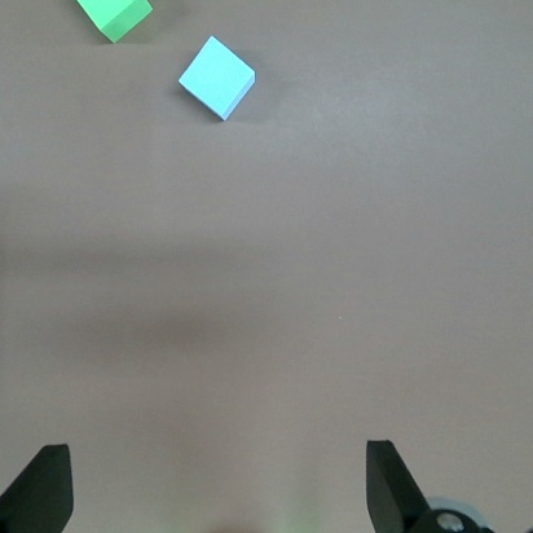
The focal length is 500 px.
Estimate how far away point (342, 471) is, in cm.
69.4
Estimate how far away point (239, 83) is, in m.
0.540
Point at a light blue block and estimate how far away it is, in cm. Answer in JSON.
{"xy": [216, 78], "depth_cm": 53.9}
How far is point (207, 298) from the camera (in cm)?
64.7
